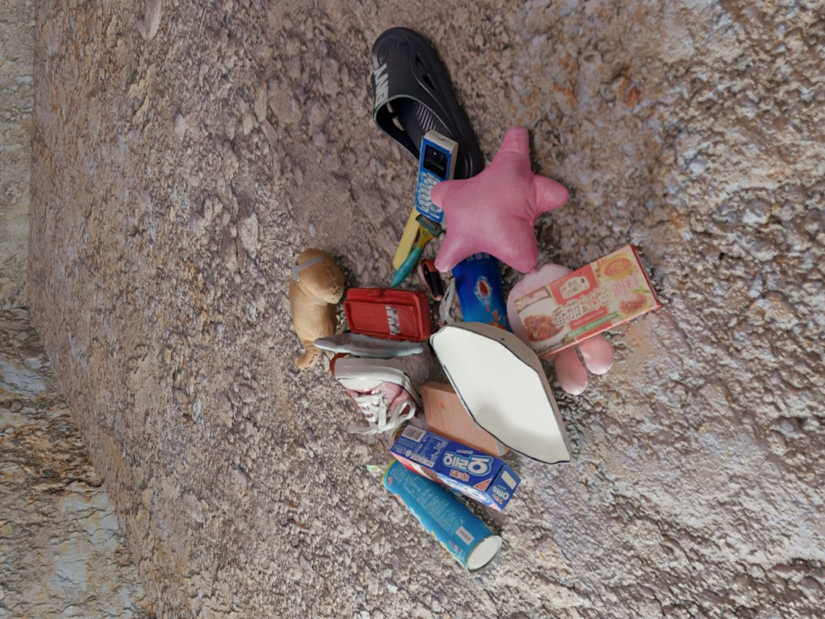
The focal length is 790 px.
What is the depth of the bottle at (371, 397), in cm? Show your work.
Edges: (334, 377), (409, 378)
Real span across the view ≈ 12.5 cm
Apparent span = √((409 − 334)² + (378 − 377)²) = 75 px
Depth = focal length × real span / apparent span = 790 × 12.5 / 75 = 131.7 cm
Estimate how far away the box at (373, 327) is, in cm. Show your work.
Edges: (314, 342), (424, 345)
Real span across the view ≈ 16.6 cm
Apparent span = √((424 − 314)² + (345 − 342)²) = 110 px
Depth = focal length × real span / apparent span = 790 × 16.6 / 110 = 119.2 cm
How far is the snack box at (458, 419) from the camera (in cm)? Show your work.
Edges: (428, 381), (497, 456)
Real span across the view ≈ 14.9 cm
Apparent span = √((497 − 428)² + (456 − 381)²) = 102 px
Depth = focal length × real span / apparent span = 790 × 14.9 / 102 = 115.4 cm
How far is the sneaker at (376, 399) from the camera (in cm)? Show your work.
Edges: (334, 378), (410, 378)
Real span across the view ≈ 11.1 cm
Apparent span = 410 − 334 = 76 px
Depth = focal length × real span / apparent span = 790 × 11.1 / 76 = 115.4 cm
